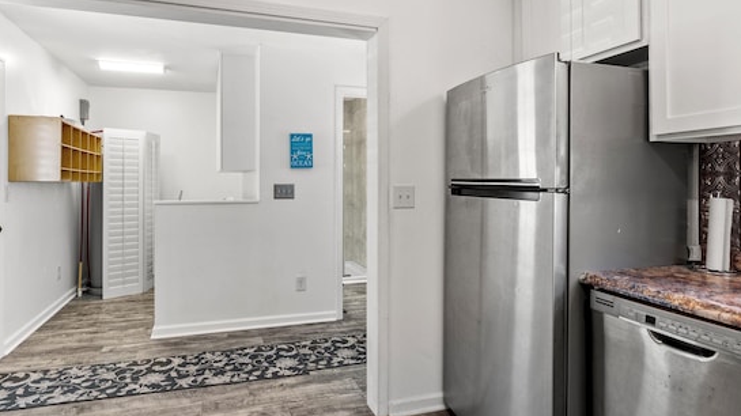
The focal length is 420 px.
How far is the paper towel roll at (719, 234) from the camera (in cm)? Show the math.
Opposite edges: (721, 197), (717, 272)
Physical size ≈ 29.3 cm
Size in pixels = sqrt((721 - 717)^2 + (272 - 197)^2) = 75 px
Depth = focal length * physical size / size in pixels = 420 * 29.3 / 75 = 164.1 cm
